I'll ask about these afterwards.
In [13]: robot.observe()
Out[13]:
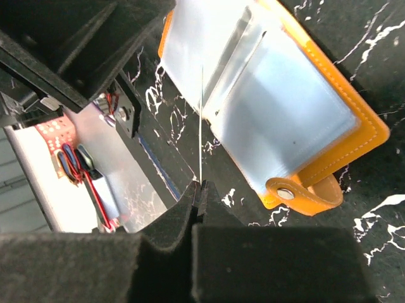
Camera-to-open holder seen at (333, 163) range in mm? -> 135
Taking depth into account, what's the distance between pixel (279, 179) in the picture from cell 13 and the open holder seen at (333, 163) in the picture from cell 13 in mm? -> 28
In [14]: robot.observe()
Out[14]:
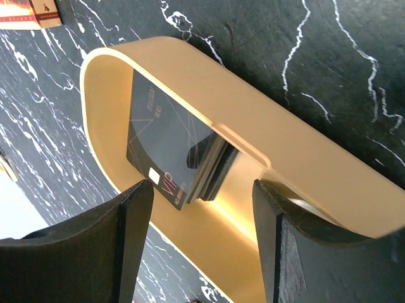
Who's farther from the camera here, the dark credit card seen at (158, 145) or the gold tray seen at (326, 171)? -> dark credit card
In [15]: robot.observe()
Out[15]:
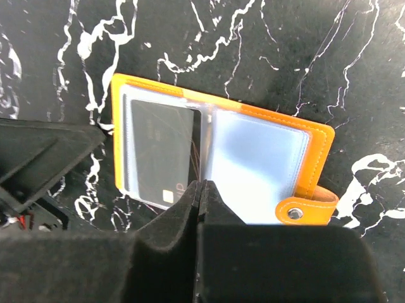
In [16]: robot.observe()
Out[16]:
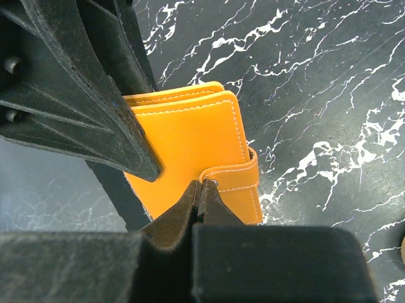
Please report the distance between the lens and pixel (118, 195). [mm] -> 480
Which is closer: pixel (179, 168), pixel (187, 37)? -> pixel (179, 168)
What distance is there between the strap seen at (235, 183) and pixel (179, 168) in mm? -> 31
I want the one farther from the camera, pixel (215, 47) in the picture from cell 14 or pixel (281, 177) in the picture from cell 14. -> pixel (215, 47) in the picture from cell 14
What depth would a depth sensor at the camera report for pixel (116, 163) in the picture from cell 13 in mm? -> 522
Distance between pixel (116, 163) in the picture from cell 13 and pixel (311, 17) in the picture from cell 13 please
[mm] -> 457
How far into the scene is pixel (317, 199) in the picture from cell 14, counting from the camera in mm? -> 90
